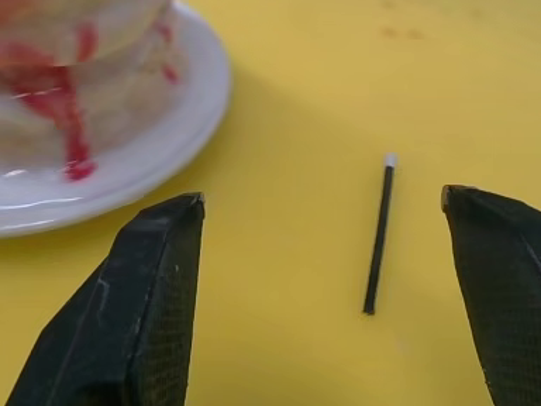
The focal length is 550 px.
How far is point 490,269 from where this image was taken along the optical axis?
0.085 metres

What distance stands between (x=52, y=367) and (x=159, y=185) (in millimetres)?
97

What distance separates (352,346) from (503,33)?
171mm

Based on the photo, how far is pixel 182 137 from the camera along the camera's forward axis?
0.496 feet

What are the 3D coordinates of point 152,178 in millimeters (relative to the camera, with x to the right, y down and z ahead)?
(-30, -7, 143)

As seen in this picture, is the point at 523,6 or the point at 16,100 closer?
the point at 16,100

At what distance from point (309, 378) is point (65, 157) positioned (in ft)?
0.256

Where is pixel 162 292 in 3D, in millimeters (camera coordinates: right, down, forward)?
(-14, 11, 73)

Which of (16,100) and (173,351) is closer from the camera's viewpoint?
(173,351)

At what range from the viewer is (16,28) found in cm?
11.0

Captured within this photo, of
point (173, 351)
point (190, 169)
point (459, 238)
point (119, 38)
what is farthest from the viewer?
point (190, 169)

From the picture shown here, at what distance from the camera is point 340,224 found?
154mm

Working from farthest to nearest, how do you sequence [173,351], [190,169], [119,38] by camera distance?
1. [190,169]
2. [119,38]
3. [173,351]

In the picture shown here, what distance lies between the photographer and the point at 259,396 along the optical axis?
0.116 metres

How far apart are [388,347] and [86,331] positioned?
0.262 feet

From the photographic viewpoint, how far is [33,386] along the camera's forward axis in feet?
0.207

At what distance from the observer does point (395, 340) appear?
0.423 ft

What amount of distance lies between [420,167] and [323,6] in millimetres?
98

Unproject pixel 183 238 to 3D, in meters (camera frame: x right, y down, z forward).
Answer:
(-0.015, 0.006, 0.094)

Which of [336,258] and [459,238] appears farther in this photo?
[336,258]

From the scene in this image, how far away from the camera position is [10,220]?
0.428 ft

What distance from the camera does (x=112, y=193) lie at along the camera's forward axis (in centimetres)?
13.8
